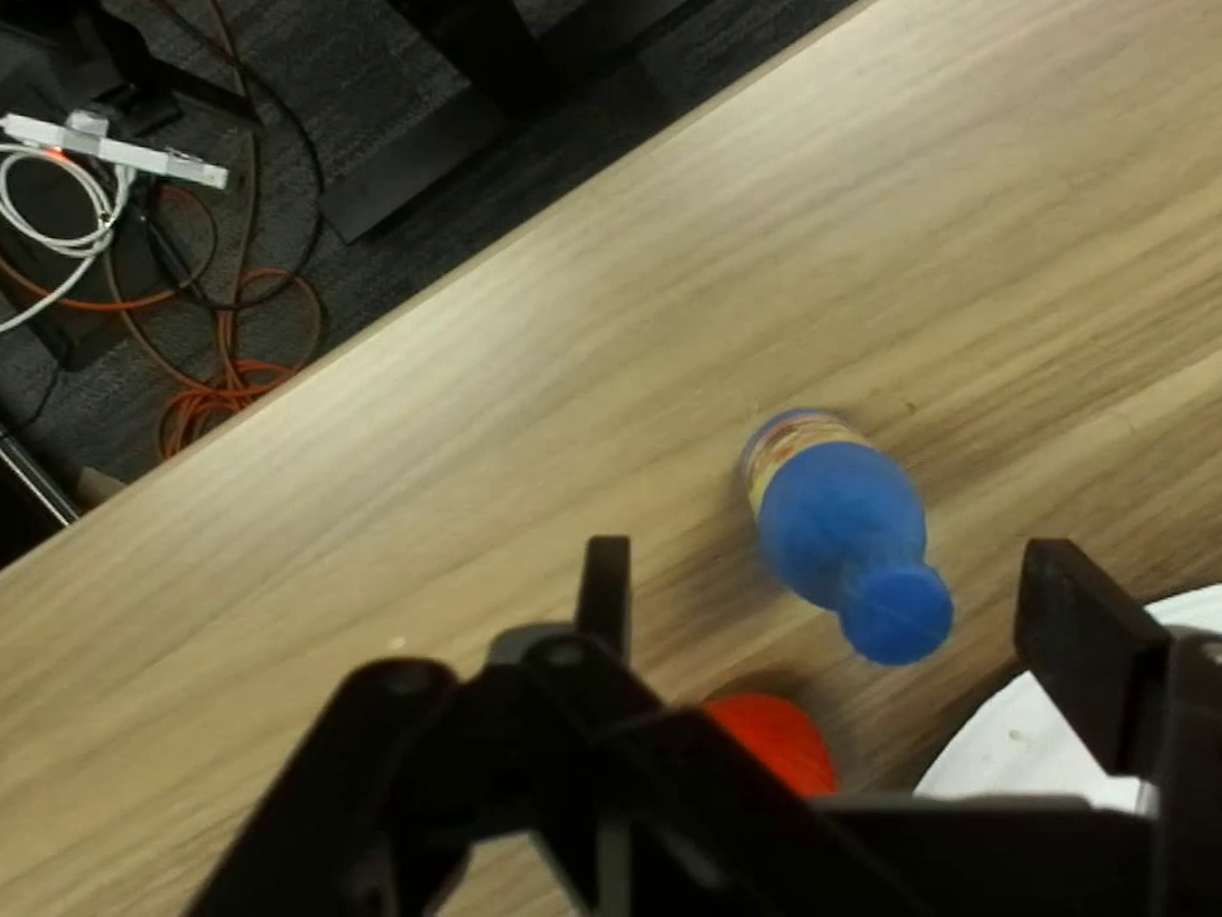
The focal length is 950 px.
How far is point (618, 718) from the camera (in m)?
0.101
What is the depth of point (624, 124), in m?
1.254
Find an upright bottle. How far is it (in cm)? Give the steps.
Position in the image: (843, 517)
Edges: (767, 564), (925, 513)
Apparent size = √((925 − 767)² + (564 − 513)²) = 166 px
Real size ≈ 3.2 cm
Distance = focal length × real size / apparent size = 950 × 3.2 / 166 = 18.3 cm
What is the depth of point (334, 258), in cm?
130.4
